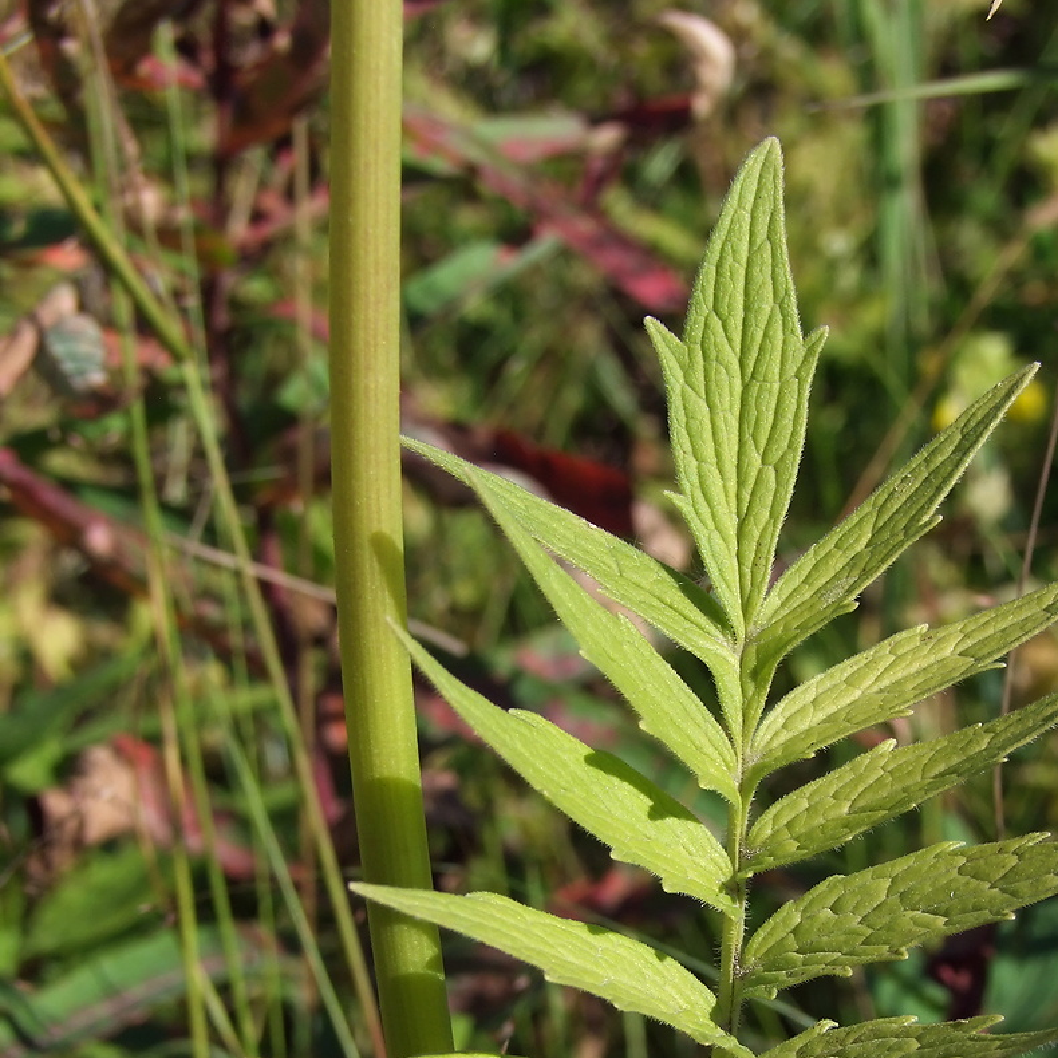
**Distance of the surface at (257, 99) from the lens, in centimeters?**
49.8 centimeters.

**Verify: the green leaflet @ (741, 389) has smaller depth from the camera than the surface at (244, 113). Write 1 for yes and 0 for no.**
1

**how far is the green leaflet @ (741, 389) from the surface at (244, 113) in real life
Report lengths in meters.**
0.260 meters.

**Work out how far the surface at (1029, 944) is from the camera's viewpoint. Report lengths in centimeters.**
49.8 centimeters.

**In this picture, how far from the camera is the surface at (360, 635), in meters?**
0.274 meters.

